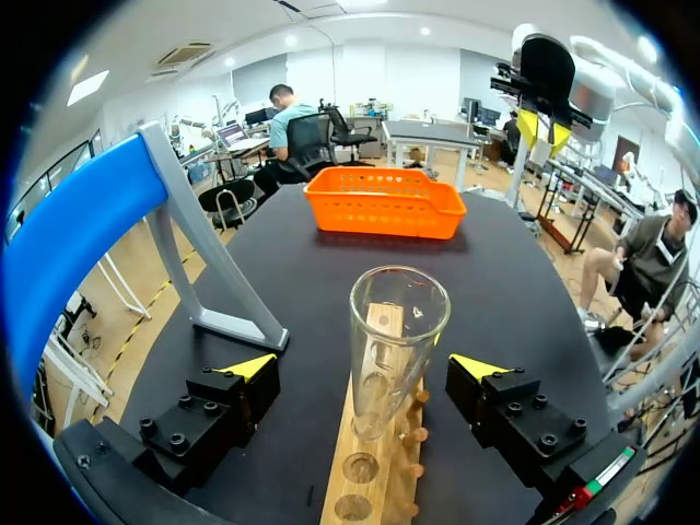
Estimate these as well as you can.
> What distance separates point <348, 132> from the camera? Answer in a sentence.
The distance between the lens and point <348, 132> is 251.1 centimetres.
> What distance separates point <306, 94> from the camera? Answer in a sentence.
The distance between the lens and point <306, 94> is 388.8 centimetres.
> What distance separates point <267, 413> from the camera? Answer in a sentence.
The distance between the lens and point <267, 413> is 19.9 centimetres.
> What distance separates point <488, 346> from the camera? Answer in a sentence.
The distance between the lens and point <488, 346> is 25.3 centimetres.
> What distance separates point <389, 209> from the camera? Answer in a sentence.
The distance between the lens and point <389, 209> is 38.7 centimetres.
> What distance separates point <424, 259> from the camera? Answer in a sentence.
The distance between the lens and point <424, 259> is 37.9 centimetres.
